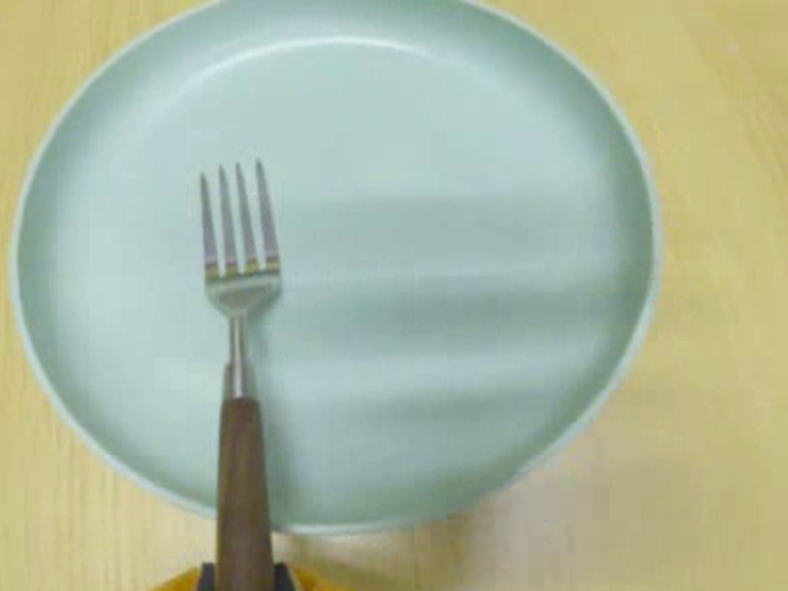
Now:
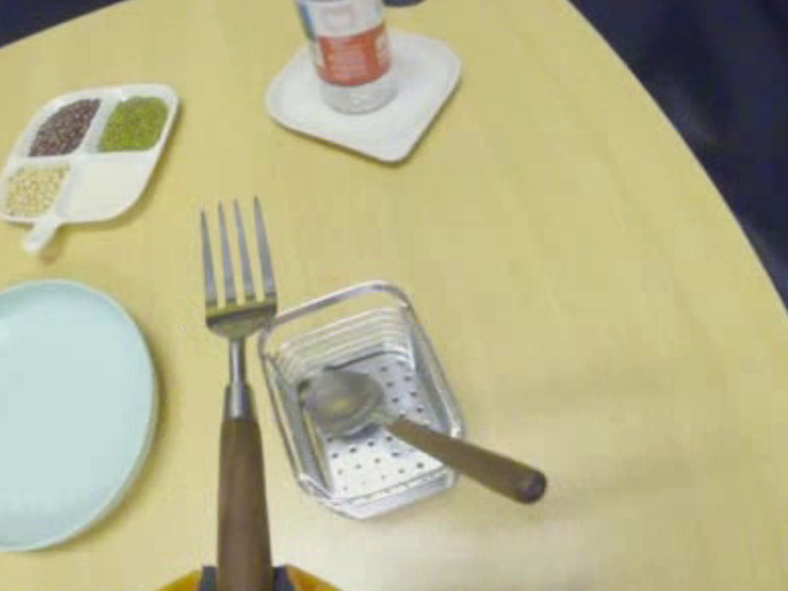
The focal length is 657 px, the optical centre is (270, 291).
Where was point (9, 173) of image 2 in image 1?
out of view
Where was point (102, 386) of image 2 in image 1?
[487, 163]
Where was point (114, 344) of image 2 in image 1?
[500, 93]
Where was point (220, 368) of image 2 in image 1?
[683, 159]
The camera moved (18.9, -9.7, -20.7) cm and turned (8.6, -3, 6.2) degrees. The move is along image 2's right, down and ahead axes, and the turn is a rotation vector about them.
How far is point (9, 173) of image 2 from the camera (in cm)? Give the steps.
Match in image 1: out of view, so can't triangulate
Estimated depth ~ 55.5 cm
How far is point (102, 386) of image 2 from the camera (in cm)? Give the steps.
Match in image 1: (487, 163)
Lens distortion: too large to triangulate
Estimated depth ~ 41.5 cm
